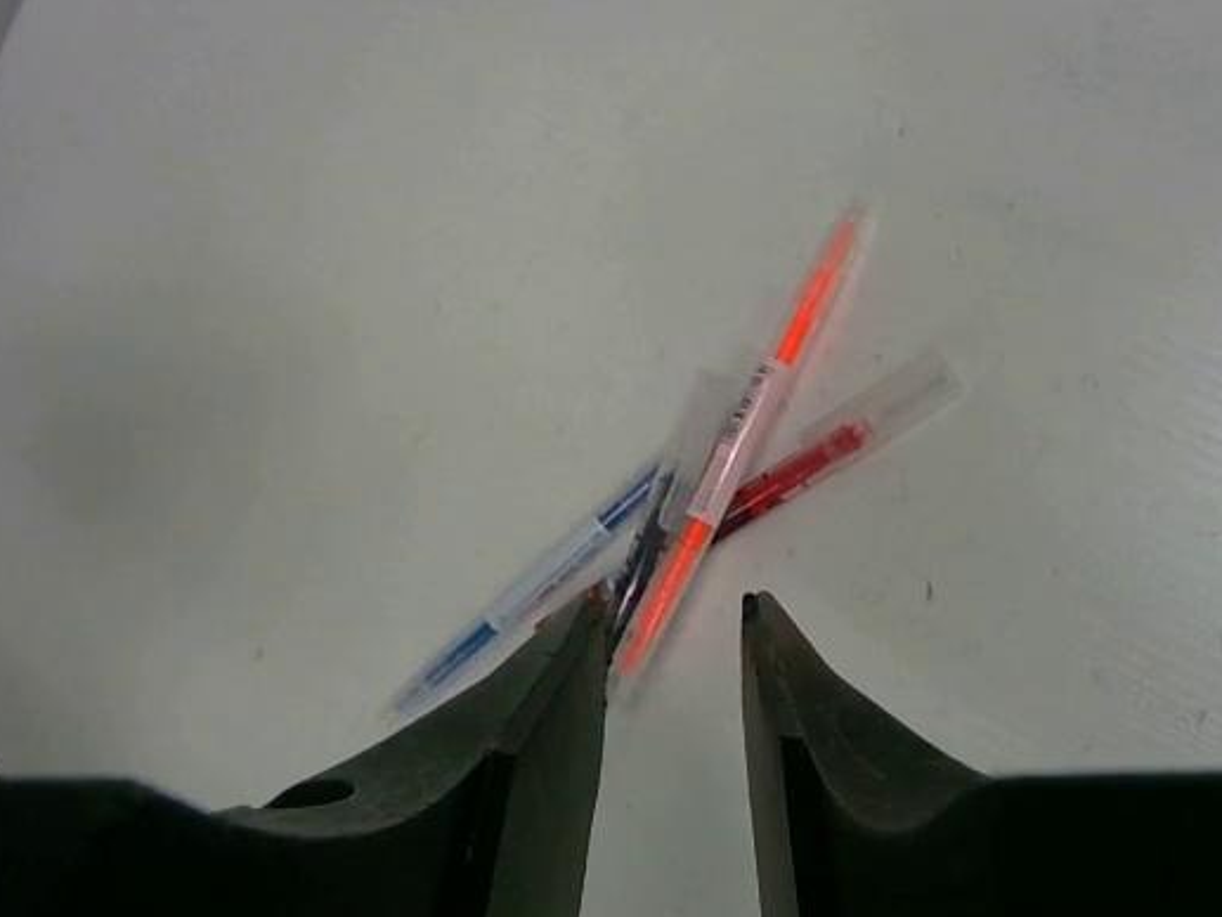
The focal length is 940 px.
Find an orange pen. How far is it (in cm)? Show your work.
Position in the image: (745, 428)
Opposite edges: (617, 674), (860, 214)
Size in pixels = sqrt((860 - 617)^2 + (674 - 214)^2) = 520 px
Real size ≈ 14.4 cm
Depth = focal length * real size / size in pixels = 940 * 14.4 / 520 = 26.0 cm
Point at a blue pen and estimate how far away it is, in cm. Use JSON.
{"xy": [589, 540], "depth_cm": 27.5}
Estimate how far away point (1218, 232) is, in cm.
22.7
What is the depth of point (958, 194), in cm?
25.4
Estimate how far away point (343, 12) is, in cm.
36.0
